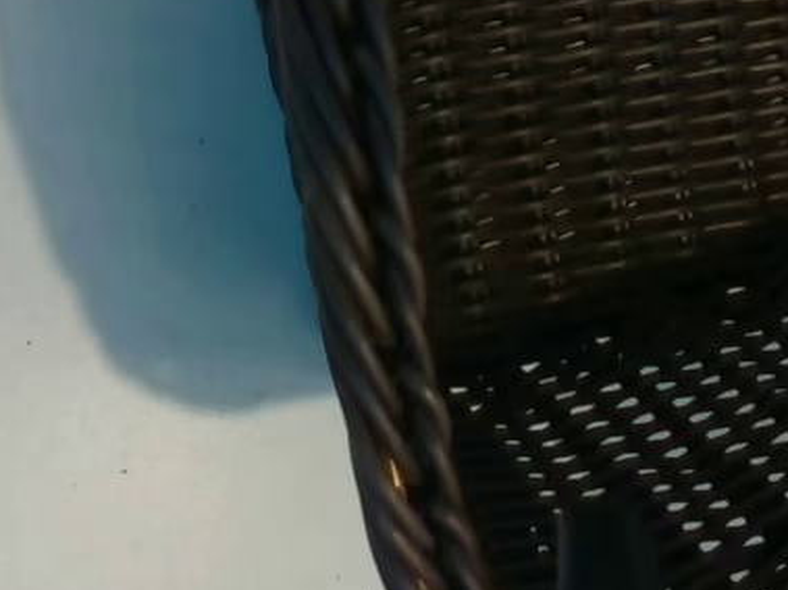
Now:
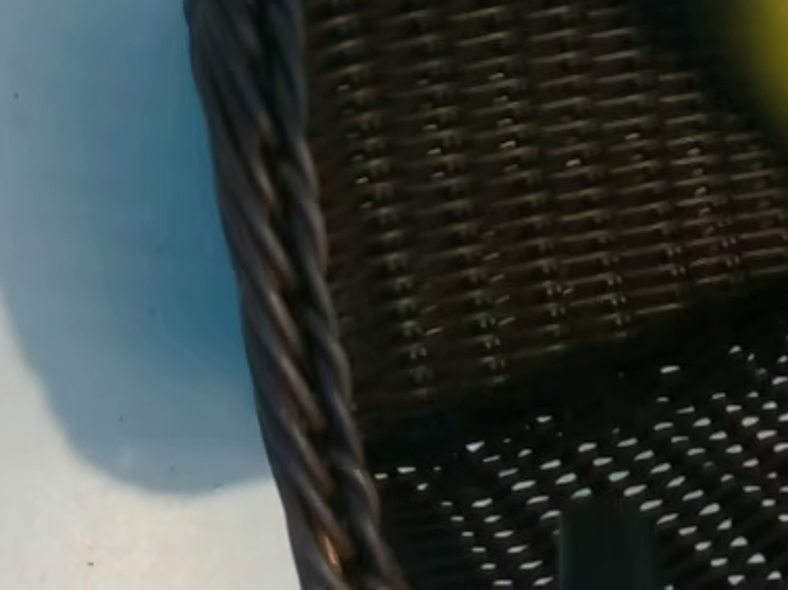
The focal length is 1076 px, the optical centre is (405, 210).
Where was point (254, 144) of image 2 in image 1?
[328, 25]
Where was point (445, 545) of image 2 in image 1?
[501, 470]
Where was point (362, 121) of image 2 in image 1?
[424, 14]
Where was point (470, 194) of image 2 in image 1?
[535, 97]
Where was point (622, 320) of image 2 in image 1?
[689, 237]
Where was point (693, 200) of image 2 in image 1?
[768, 110]
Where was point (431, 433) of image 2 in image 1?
[484, 352]
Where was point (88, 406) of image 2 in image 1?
[124, 313]
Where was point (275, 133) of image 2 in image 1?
[352, 14]
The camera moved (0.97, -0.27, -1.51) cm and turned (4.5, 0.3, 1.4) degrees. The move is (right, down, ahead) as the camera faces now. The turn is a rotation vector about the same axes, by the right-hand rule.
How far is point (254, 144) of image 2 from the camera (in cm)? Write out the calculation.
Same point in image 1: (328, 25)
Lens distortion: small
With the camera's turn undone = (328, 25) rotated by (-4.5, -0.3, -1.4) degrees = (320, 113)
Disparity in x = 320 − 254 = 66 px
Pixels from centre = 320 − 405 = -85 px
Depth = (focal length × move right − pixels from centre × move ahead) ÷ disparity = (1076 × 0.97 − (-85) × (-1.51)) ÷ 66 = (1043.72 − 128.35) ÷ 66 = 915.37 ÷ 66 = 13.9 cm
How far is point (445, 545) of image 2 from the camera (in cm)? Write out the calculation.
Same point in image 1: (501, 470)
Lens distortion: small
With the camera's turn undone = (501, 470) rotated by (-4.5, -0.3, -1.4) degrees = (505, 559)
Disparity in x = 505 − 445 = 60 px
Pixels from centre = 505 − 405 = 100 px
Depth = (focal length × move right − pixels from centre × move ahead) ÷ disparity = (1076 × 0.97 − 100 × (-1.51)) ÷ 60 = (1043.72 − (-151)) ÷ 60 = 1194.72 ÷ 60 = 19.9 cm
